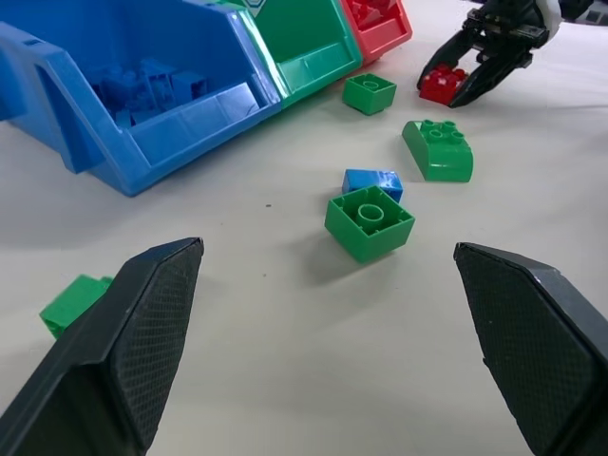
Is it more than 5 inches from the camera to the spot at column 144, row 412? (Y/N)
N
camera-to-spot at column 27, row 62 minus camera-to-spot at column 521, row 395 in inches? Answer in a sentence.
The gap is 3.9 inches.
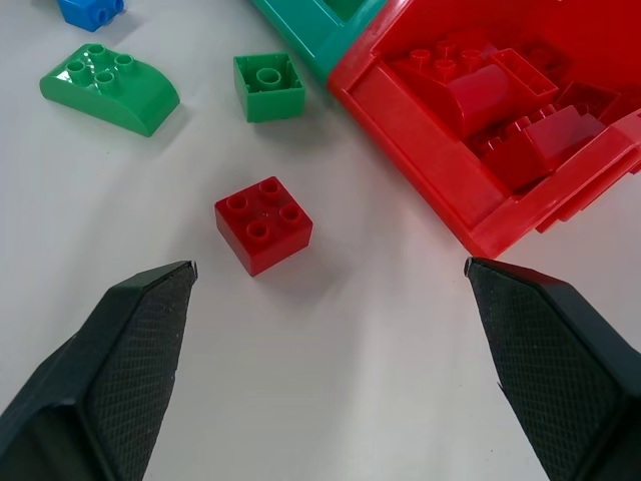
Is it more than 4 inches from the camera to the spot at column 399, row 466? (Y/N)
Y
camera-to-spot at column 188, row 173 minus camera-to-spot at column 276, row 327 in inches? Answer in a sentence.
The gap is 1.3 inches.
